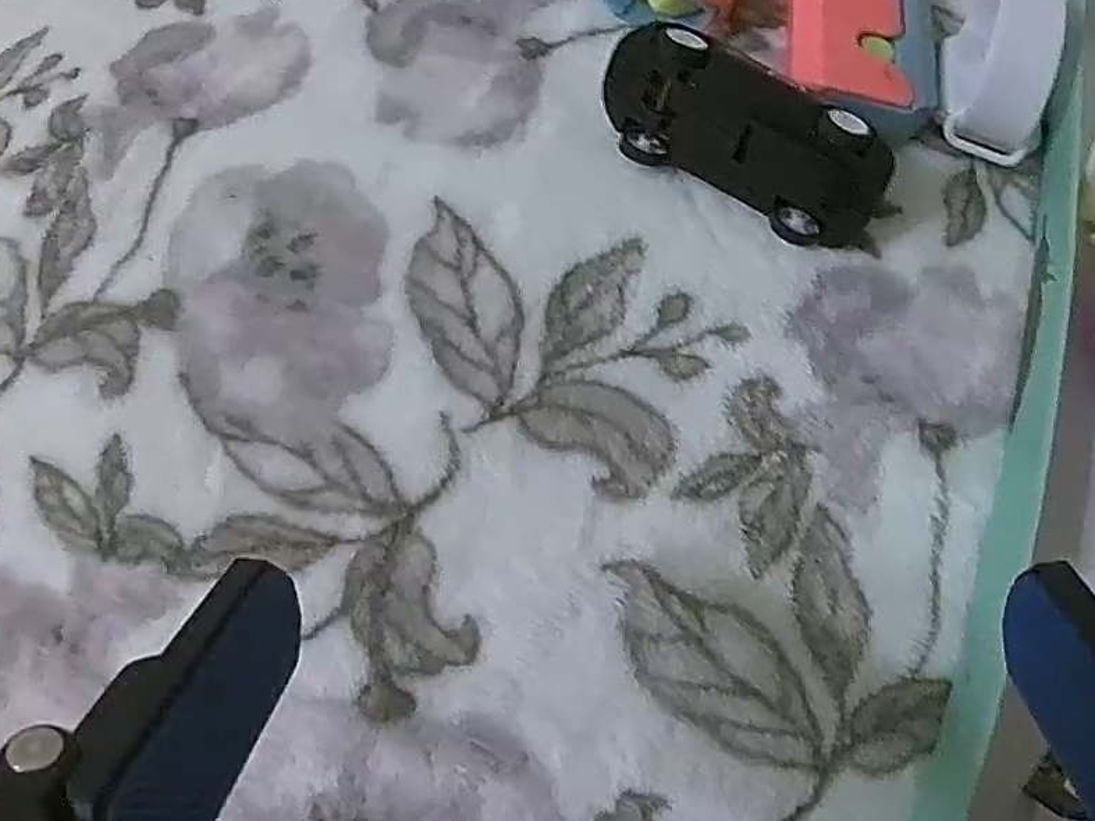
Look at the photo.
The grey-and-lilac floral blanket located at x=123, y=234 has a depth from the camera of 19.6 cm.
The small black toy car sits 20.1 cm from the camera.
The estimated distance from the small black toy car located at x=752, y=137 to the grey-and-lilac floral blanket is 16.6 cm.
